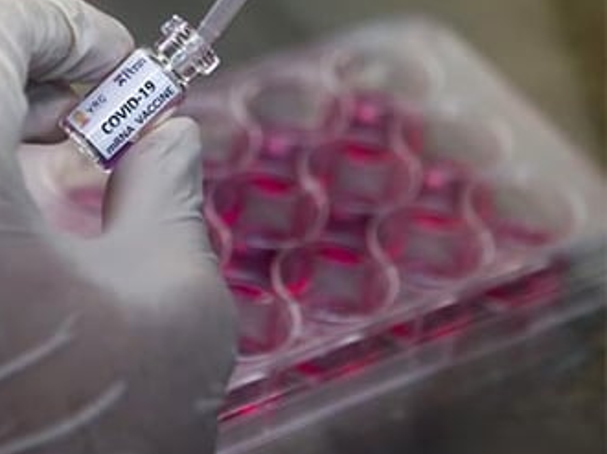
which one closer to camera, the glass vial at (138,92) or the surface at (394,377)?

the glass vial at (138,92)

Estimate the camera's range to the surface at (282,427). Measure in cm.

about 52.9cm

what is distance of the surface at (10,381) to the camera
Measure in cm.

about 38.8cm

is the camera less than 80cm away from the surface at (170,157)
(Y/N)

Y

